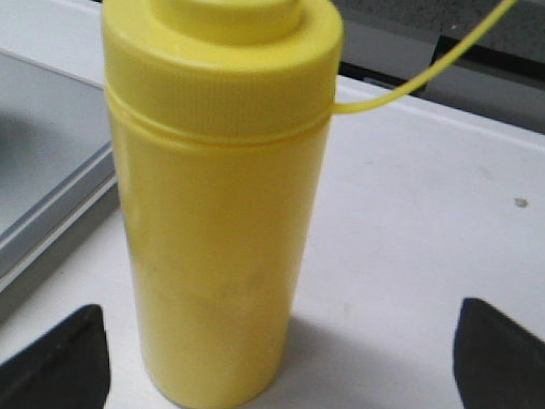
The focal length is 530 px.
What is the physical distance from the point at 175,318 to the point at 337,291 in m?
0.119

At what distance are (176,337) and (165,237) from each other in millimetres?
51

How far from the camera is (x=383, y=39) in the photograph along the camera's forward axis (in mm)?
417

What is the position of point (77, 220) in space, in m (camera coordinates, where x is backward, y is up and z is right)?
(-0.284, -0.008, -0.104)

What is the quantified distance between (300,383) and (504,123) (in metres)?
0.285

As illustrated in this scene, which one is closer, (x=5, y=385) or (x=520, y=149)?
(x=5, y=385)

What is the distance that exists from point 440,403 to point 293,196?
0.468ft

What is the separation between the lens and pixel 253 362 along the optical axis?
0.204 metres

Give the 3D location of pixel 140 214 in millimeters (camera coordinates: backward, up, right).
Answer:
(-148, -3, -37)

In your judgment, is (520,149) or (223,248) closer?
(223,248)

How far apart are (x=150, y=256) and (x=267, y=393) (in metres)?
0.103

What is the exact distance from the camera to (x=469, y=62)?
1.299 feet

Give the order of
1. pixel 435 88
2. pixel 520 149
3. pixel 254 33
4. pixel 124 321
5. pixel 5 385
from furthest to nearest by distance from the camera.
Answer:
pixel 435 88, pixel 520 149, pixel 124 321, pixel 254 33, pixel 5 385

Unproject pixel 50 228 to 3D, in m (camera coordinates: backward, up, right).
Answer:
(-0.254, -0.011, -0.105)

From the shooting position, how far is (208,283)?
159 mm

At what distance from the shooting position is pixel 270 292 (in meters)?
0.175

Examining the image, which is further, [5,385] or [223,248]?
[223,248]

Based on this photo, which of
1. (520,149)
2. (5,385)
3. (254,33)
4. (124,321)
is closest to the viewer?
(5,385)

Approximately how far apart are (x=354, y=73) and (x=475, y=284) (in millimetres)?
226

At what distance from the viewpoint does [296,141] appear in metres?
0.131

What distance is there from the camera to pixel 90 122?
0.297m

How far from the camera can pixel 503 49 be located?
0.363m

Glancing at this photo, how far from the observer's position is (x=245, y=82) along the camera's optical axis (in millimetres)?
114
